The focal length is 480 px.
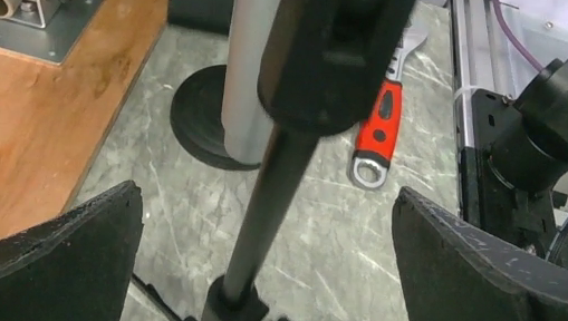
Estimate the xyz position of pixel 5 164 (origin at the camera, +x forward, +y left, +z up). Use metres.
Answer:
(0.344, 0.200, -0.003)

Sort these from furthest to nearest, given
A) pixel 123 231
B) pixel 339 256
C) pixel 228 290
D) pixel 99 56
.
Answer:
pixel 99 56 > pixel 339 256 > pixel 228 290 > pixel 123 231

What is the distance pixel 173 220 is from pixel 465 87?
0.344 metres

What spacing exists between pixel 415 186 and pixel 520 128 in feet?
0.335

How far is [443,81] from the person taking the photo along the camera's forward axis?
1.713 ft

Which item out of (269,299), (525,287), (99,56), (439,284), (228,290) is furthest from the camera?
(99,56)

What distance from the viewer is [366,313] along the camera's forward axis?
0.357 meters

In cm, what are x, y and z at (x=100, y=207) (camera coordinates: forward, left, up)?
(12.0, 4.5, -1.2)

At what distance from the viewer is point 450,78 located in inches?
20.79

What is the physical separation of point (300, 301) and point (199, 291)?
73 millimetres

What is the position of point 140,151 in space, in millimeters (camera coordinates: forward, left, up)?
(390, 116, 8)

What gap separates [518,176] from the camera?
0.427m

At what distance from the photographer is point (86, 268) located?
111 millimetres

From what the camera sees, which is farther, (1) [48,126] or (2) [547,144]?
(2) [547,144]

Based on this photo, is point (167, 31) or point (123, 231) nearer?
point (123, 231)

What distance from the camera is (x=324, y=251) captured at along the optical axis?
0.377 metres

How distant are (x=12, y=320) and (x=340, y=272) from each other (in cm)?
30.8

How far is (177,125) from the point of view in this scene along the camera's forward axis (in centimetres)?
40.1

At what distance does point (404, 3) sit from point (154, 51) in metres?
0.421

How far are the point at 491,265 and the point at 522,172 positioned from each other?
0.378m

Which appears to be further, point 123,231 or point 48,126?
point 48,126

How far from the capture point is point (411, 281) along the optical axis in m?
0.129

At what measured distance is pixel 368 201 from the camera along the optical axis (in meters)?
0.413
